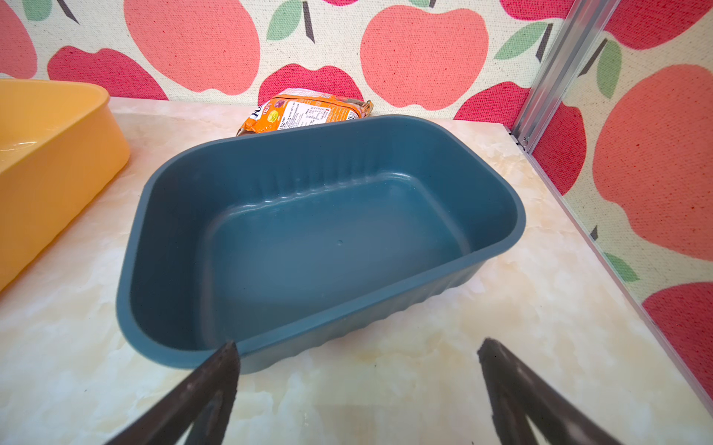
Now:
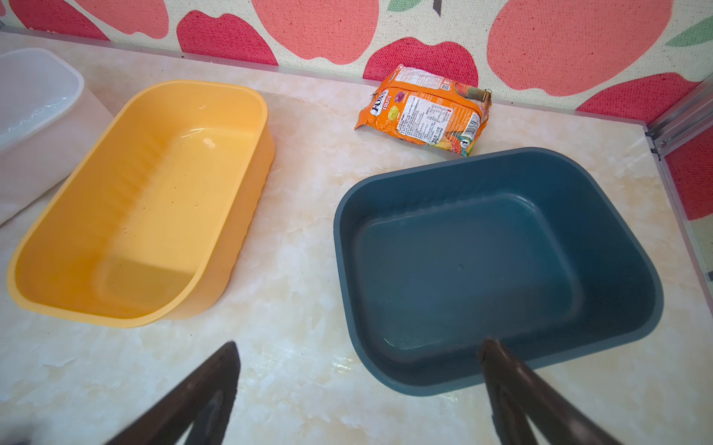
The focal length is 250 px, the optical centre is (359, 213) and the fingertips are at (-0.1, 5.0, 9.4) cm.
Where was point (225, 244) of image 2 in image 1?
out of view
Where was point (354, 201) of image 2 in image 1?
[191, 168]
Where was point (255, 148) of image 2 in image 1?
[70, 123]
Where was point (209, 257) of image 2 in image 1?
out of view
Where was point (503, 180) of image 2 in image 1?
[379, 155]
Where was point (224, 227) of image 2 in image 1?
out of view
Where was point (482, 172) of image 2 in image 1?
[352, 144]
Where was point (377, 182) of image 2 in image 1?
[221, 146]
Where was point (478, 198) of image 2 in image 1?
[360, 179]
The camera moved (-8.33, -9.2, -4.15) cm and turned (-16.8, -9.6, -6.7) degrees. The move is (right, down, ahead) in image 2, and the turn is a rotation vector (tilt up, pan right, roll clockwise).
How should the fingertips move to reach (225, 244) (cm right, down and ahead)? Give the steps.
In image 1: out of view, so can't triangulate
Depth by eye ≈ 22.4 cm
Right of the camera ≈ -12.0 cm
Down from the camera ≈ 2.6 cm
Offset = (right, down, depth) − fingertips = (-12.0, 2.6, 22.4) − (-0.1, 5.0, 9.4) = (-11.9, -2.4, 13.0) cm
If I closed now, would that point be between the fingertips? no
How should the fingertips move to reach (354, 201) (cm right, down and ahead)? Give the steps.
In image 1: (191, 168)
Lens distortion: small
With the camera's turn undone = (191, 168) rotated by (16.8, 9.6, 6.7) degrees = (242, 76)
Parallax in y = 76 − 201 = -125 px
Pixels from centre = 76 − 213 = -137 px
Depth = (focal length × move down − pixels from centre × move ahead) ÷ parallax = (250 × (-9.2) − (-137) × (-4.15)) ÷ (-125) = (-2300 − 568.55) ÷ (-125) = -2868.55 ÷ (-125) = 22.9 cm
Right of the camera = (x − centre x) × depth ÷ focal length = (354 − 359) × 22.9 ÷ 250 = -0.5 cm
Down from the camera = (y − centre y) × depth ÷ focal length = (201 − 213) × 22.9 ÷ 250 = -1.1 cm
Offset = (right, down, depth) − fingertips = (-0.5, -1.1, 22.9) − (-0.1, 5.0, 9.4) = (-0.4, -6.1, 13.5) cm
If I closed now, would that point be between the fingertips? no
